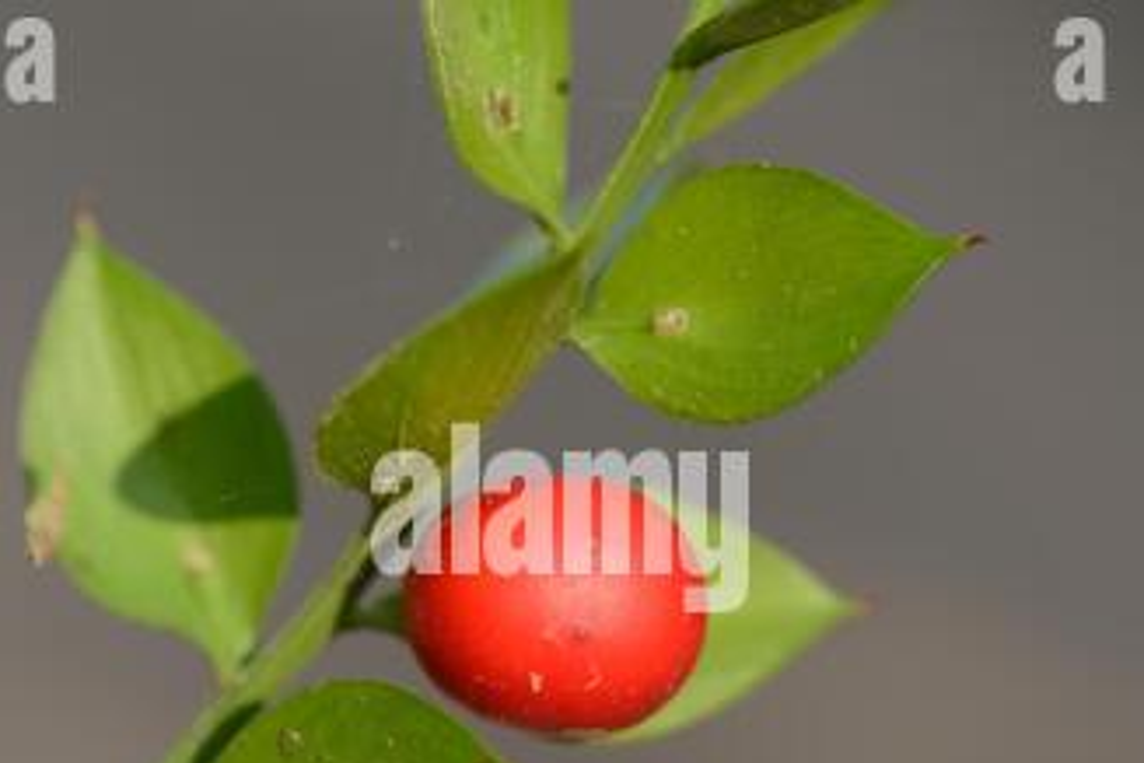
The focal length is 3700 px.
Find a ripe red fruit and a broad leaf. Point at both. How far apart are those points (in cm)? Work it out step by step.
Ripe red fruit: pixel (554, 607), depth ≈ 14.4 cm
Broad leaf: pixel (155, 456), depth ≈ 15.9 cm
Gap across the image ≈ 1.8 cm
Depth gap = 15.9 - 14.4 = 1.5 cm
Total distance = √(gap across the image² + depth gap²) = √(1.8² + 1.5²) = 2.3 cm
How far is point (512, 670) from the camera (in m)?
0.145
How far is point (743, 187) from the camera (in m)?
0.139
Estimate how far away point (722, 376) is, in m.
0.141
